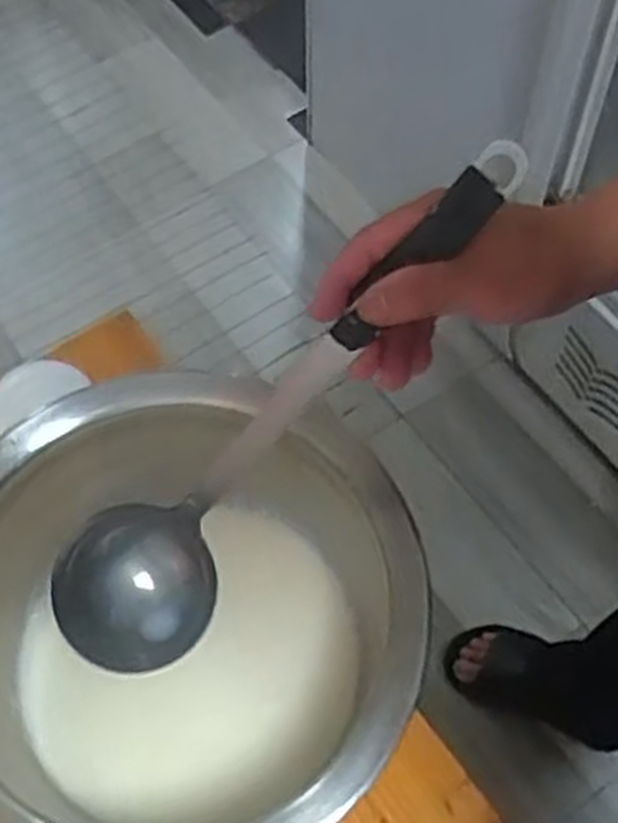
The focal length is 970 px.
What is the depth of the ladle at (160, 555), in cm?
49.8
